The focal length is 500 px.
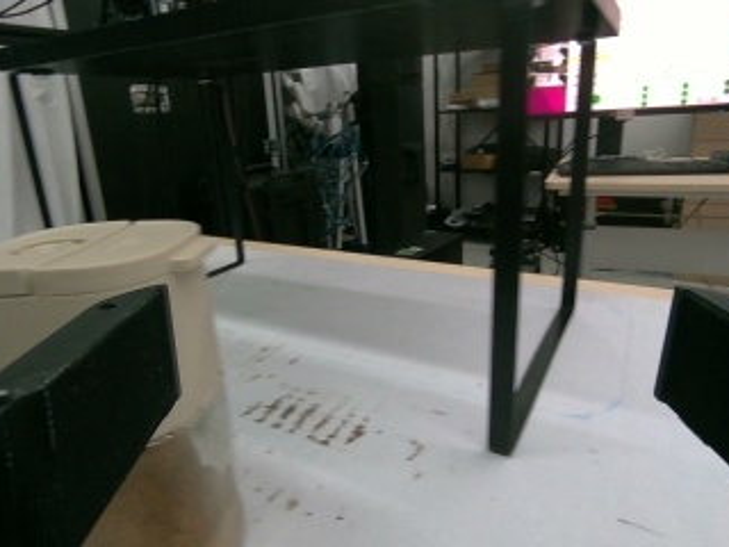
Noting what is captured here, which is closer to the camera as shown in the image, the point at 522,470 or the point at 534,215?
the point at 522,470

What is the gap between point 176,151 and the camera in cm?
211.0

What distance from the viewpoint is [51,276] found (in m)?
0.124

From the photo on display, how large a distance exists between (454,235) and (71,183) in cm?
140.9

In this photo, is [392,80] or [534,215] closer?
[392,80]

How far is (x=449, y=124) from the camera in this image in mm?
3373

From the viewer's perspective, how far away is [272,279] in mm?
511

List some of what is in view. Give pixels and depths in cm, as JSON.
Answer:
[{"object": "canister", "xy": [94, 267], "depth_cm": 12.5}]

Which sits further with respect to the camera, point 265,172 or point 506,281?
point 265,172

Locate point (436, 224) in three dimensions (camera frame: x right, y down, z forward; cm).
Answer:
(47.9, -32.7, 330.4)

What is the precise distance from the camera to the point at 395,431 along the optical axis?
260mm

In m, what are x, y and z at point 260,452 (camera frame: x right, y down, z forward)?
(-0.052, 0.090, 0.250)

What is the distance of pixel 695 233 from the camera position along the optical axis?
1503 millimetres

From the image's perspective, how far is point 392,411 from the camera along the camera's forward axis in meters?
0.277

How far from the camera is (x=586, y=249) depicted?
164.0cm

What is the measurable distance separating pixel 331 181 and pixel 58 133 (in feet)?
3.824

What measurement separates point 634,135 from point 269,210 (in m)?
2.169

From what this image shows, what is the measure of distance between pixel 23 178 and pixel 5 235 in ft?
0.649
